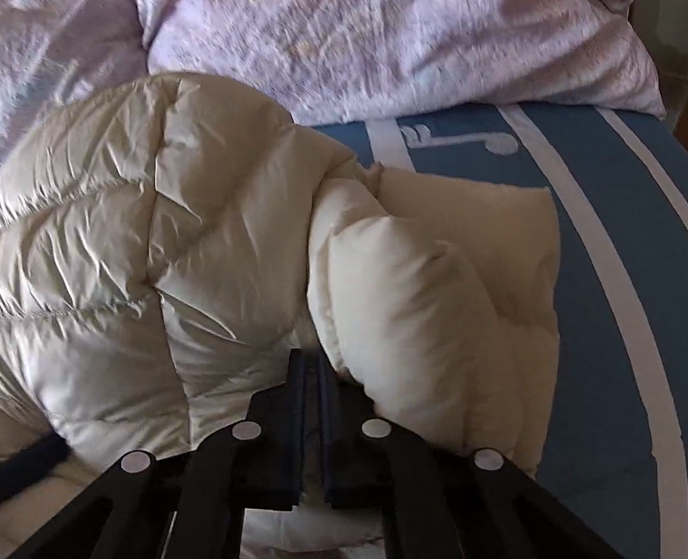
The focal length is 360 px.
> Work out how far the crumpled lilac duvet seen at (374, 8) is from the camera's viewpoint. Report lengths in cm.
Roughly 19 cm from the viewpoint.
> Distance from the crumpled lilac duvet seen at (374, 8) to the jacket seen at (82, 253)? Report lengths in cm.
Close to 23 cm.
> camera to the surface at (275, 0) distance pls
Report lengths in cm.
Somewhere near 19 cm.
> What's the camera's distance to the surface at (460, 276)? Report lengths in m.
It's 0.08 m away.
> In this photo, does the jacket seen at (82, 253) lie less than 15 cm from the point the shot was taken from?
Yes.
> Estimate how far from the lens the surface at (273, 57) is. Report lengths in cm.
Roughly 23 cm.
